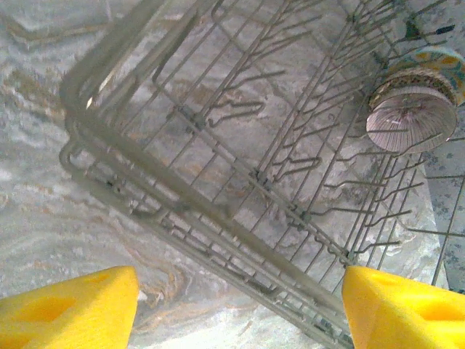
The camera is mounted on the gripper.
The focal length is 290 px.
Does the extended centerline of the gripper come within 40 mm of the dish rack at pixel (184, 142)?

No

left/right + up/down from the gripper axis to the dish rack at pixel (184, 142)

Left: 65 mm; down: 39 mm

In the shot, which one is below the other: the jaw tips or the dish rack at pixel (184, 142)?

The jaw tips

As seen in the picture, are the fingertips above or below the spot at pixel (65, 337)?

Above

